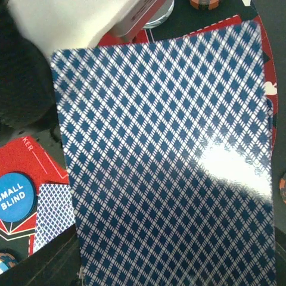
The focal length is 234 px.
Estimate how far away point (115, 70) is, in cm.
6.8
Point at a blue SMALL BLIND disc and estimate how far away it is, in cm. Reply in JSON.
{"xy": [12, 196], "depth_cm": 23.1}
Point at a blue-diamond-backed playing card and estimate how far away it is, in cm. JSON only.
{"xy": [167, 161], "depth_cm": 6.8}
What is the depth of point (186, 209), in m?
0.069
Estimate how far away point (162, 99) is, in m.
0.067
